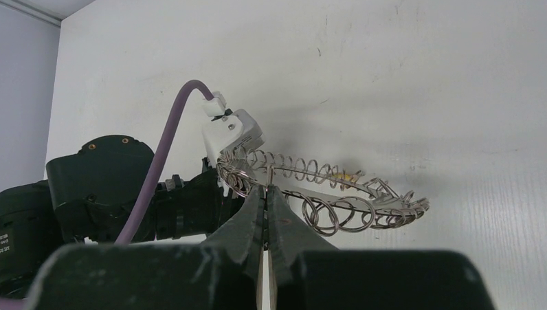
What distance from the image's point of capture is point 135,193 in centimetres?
20.2

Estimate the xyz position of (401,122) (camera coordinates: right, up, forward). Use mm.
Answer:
(139, 36, 322)

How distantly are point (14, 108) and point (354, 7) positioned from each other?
0.884 meters

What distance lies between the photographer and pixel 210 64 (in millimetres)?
491

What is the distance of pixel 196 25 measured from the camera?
20.62 inches

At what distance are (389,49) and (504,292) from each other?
0.262m

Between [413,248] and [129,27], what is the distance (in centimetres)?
68.8

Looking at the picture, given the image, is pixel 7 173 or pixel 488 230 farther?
pixel 7 173

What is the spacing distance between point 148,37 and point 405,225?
581 millimetres

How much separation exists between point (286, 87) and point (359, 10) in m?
0.129

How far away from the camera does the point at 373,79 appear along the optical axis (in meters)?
0.344

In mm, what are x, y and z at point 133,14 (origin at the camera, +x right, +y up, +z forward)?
(-308, 310, 644)

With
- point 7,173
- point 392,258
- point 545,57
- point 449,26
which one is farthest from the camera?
point 7,173

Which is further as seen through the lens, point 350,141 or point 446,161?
point 350,141

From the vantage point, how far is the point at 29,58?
2.643 feet

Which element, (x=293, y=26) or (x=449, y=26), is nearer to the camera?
(x=449, y=26)

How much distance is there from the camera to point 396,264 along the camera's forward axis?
1.26 inches

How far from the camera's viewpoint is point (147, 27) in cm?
60.6

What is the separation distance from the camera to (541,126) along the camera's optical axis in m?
0.260

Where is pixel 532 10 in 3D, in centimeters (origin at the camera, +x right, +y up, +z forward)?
(23.7, 13.2, 27.3)

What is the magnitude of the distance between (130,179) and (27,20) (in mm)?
932

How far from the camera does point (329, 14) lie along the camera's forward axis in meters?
0.386

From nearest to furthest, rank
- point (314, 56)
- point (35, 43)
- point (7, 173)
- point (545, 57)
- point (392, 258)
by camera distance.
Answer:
point (392, 258) → point (545, 57) → point (314, 56) → point (7, 173) → point (35, 43)
